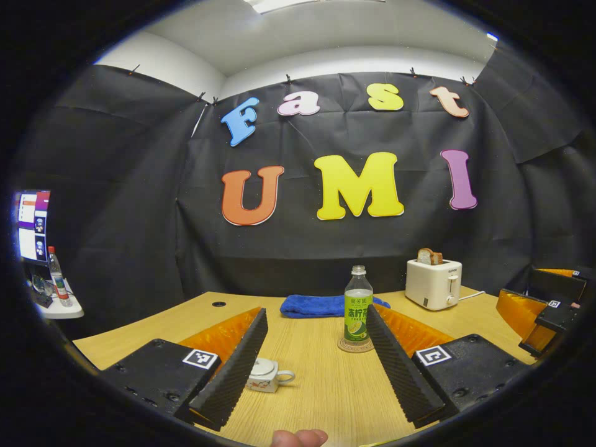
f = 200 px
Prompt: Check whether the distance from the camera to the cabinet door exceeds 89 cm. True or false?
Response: I can't find the cabinet door in this picture.

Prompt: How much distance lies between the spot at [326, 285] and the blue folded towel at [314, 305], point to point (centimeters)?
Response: About 15.5 cm apart.

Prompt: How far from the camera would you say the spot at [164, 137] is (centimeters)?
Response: 80.4 cm or so.

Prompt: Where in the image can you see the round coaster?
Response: [355, 346]

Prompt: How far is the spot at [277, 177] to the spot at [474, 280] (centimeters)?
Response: Roughly 99.7 cm in a straight line.

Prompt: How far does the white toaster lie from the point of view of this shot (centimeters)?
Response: Looks like 41.8 cm.

